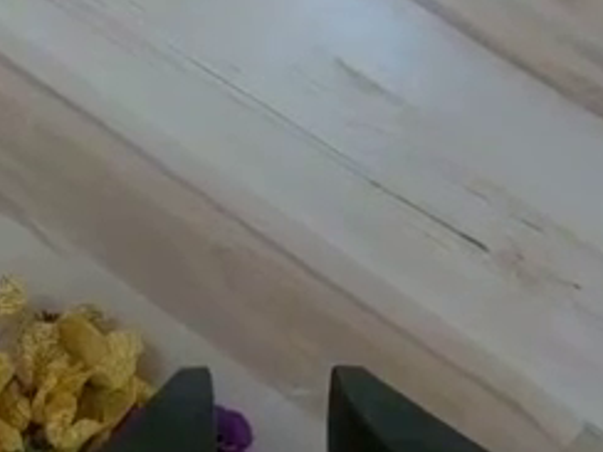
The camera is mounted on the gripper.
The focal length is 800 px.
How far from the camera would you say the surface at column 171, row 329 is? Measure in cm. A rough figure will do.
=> Its depth is about 23 centimeters.
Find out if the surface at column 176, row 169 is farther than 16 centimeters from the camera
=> yep
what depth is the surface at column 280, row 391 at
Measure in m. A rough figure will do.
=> Its depth is about 0.23 meters.
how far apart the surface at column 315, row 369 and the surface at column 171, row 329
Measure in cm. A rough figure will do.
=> Roughly 4 centimeters.
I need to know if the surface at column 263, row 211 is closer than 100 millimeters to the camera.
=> nope
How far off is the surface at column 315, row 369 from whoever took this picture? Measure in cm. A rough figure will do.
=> The depth is 23 centimeters.
